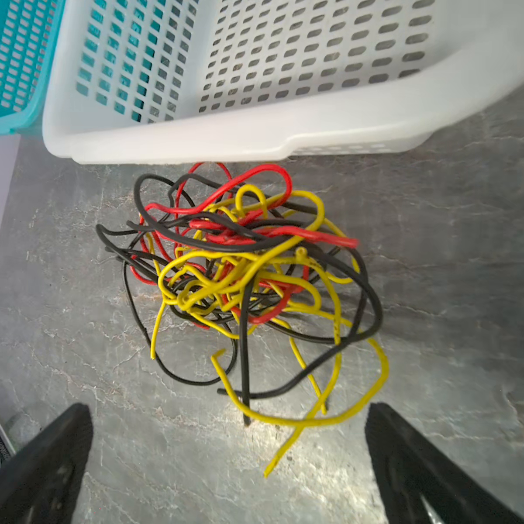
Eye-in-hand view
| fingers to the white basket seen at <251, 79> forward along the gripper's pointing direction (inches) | 7.8 |
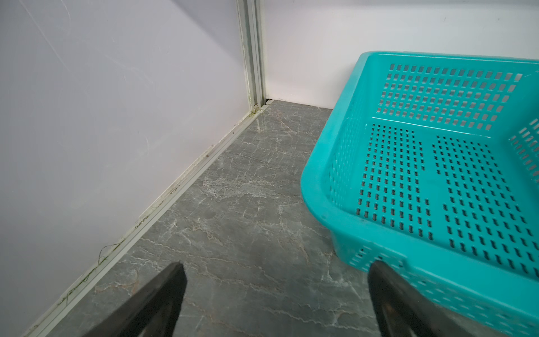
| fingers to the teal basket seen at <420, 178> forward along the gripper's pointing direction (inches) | 6.2 |
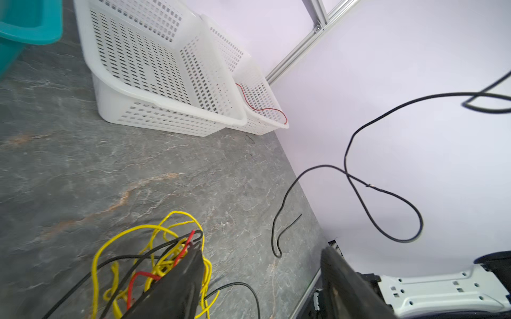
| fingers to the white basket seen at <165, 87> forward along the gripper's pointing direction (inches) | 14.2 |
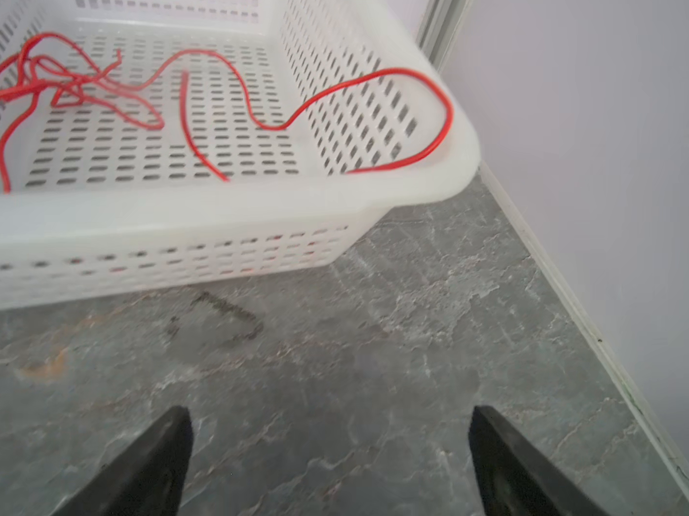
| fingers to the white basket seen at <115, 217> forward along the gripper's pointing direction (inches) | 0.6 |
